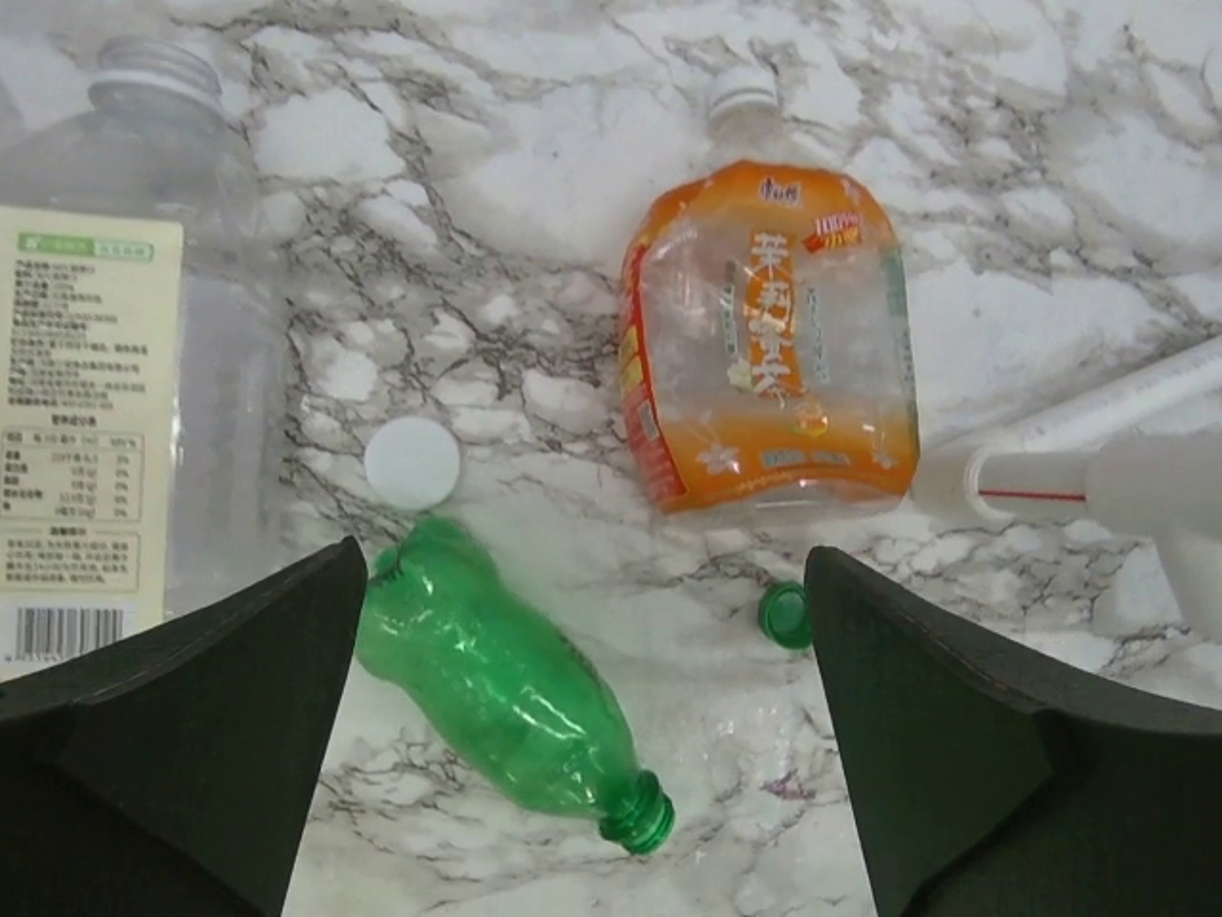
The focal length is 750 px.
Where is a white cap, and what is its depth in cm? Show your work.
Position in the image: (413, 459)
Opposite edges: (365, 464), (459, 464)
Size in pixels = 459 - 365 = 94 px
Real size ~ 3.7 cm
Depth = focal length * real size / size in pixels = 750 * 3.7 / 94 = 29.5 cm
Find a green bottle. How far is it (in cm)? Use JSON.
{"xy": [516, 698], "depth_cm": 27.0}
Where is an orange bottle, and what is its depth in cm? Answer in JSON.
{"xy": [770, 392], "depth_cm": 29.3}
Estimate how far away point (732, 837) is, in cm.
34.6
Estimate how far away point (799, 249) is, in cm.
30.1
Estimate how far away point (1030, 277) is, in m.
0.38
